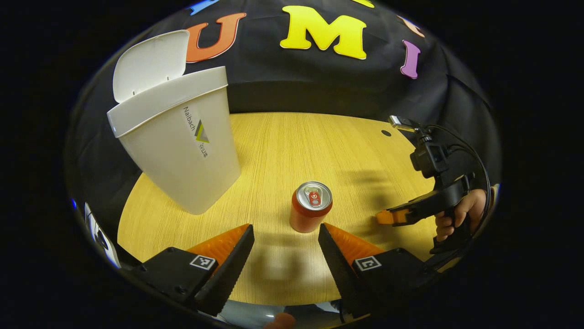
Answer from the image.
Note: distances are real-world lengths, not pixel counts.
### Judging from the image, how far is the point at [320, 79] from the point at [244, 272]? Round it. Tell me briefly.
Straight line: 68 cm.

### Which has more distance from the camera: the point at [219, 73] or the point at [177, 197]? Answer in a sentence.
The point at [177, 197], it's more distant.

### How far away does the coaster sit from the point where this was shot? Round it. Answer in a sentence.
The camera can't see the coaster from here.

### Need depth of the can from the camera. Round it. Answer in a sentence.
It's 18 cm away.

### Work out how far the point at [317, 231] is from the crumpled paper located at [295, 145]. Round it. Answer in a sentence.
I can't tell, because I don't see any crumpled paper.

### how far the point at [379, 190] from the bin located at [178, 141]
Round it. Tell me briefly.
roughly 44 cm

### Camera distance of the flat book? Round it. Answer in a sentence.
I can't find the flat book in this picture.

